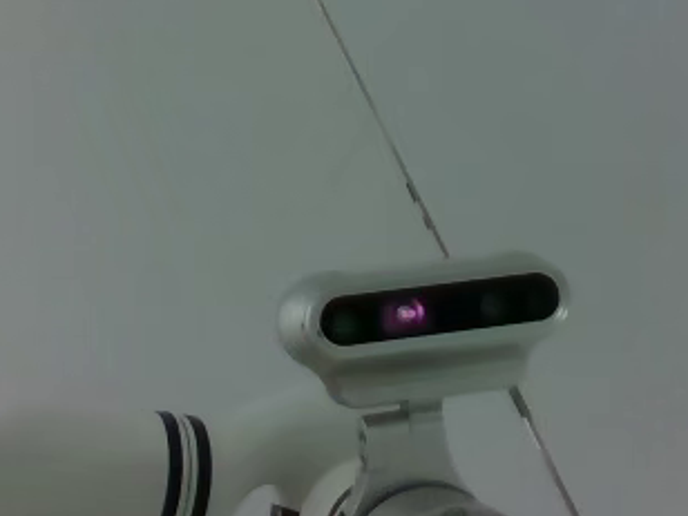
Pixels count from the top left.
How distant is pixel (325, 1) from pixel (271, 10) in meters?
0.032
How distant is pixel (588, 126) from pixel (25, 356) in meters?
0.351
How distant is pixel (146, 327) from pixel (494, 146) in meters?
0.227
